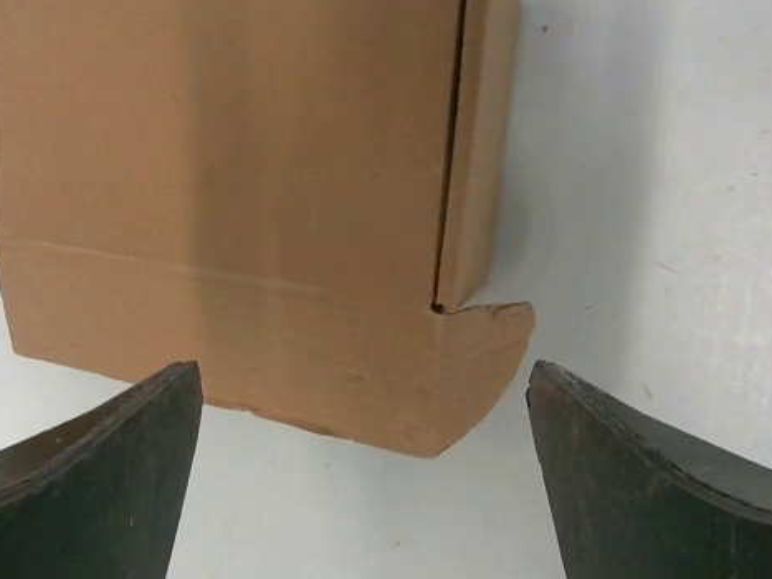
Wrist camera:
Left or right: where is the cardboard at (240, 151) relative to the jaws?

Left.

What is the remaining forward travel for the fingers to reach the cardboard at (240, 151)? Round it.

8 centimeters.

